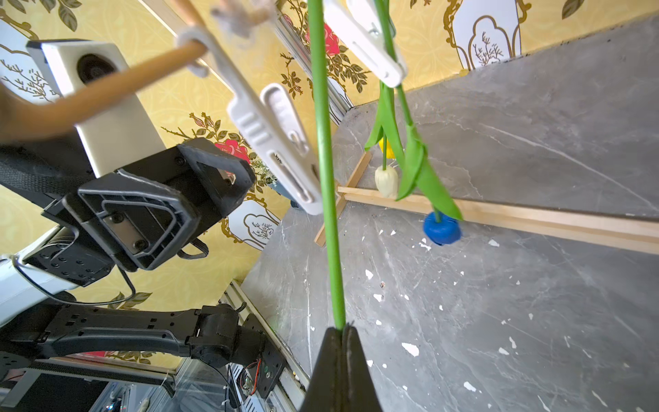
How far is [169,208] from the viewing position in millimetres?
142

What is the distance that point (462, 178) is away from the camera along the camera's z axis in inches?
16.42

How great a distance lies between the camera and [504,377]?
252 millimetres

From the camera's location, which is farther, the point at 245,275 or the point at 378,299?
the point at 245,275

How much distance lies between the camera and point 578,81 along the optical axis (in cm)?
37.8

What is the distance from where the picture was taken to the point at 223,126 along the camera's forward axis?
27.15 inches

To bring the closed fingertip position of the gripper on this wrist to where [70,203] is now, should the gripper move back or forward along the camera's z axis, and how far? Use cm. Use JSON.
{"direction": "forward", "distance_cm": 6.0}

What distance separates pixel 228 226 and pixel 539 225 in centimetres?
75.0

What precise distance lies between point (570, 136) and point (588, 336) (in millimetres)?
262

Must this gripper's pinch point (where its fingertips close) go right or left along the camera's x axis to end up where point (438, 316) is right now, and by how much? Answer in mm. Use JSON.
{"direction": "right", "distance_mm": 142}

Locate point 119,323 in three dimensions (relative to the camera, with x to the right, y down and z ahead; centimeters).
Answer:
(-34.8, 17.3, 37.0)

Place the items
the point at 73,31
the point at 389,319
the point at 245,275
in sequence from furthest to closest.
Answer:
1. the point at 245,275
2. the point at 73,31
3. the point at 389,319

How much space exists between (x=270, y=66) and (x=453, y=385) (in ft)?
2.879

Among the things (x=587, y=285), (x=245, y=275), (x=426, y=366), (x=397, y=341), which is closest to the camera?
(x=587, y=285)

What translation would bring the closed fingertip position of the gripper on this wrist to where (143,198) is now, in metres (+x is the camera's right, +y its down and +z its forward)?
(-0.123, -0.056, 0.051)

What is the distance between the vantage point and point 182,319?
0.401 meters

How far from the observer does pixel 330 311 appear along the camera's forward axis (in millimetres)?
442

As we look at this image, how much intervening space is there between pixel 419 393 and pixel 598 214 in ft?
0.976

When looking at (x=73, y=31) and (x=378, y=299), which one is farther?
(x=73, y=31)

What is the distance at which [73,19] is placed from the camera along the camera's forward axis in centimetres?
49.4

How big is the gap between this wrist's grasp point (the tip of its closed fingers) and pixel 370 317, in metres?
0.320

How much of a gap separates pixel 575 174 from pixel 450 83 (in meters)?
0.371

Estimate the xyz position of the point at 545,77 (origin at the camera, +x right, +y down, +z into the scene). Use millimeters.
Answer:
(379, -221, 421)

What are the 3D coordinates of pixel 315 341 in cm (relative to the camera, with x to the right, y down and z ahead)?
(-3.8, 22.9, 42.6)

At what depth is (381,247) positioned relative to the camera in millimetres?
448

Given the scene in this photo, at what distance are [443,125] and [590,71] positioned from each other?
0.227 meters

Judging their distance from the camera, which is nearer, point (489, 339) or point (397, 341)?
point (489, 339)
